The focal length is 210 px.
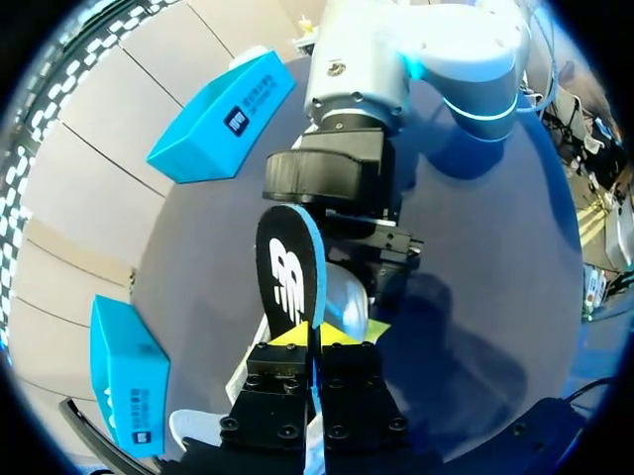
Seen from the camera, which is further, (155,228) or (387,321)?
(155,228)

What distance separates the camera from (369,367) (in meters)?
0.07

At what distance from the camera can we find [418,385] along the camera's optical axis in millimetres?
162

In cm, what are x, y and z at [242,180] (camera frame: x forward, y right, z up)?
(38.6, -14.5, 12.3)

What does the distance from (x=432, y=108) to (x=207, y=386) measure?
24.53 inches

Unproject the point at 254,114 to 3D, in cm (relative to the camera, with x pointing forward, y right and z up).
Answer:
(39.9, -14.0, 29.2)

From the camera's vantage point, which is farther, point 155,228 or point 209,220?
point 155,228

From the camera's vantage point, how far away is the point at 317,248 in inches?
3.94

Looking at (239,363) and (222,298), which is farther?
(222,298)

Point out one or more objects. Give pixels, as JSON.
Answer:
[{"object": "insole", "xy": [287, 266]}]

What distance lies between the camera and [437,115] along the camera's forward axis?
0.27m

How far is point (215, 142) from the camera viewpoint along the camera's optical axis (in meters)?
0.34

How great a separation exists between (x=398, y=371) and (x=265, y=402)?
178 mm

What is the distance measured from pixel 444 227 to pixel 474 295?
0.09 metres

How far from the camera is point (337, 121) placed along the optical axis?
14.1 cm

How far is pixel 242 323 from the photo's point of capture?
0.884 feet

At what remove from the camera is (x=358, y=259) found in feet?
0.79

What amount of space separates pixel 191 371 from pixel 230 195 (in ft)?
1.13
